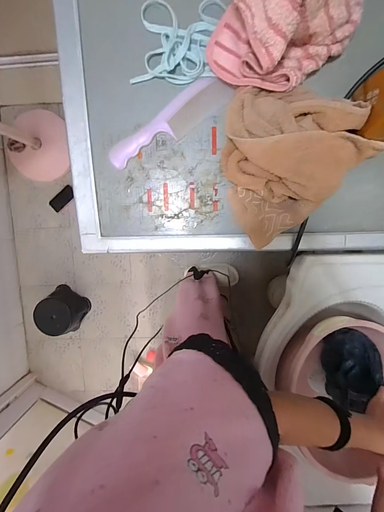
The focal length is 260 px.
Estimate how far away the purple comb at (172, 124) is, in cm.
38.2
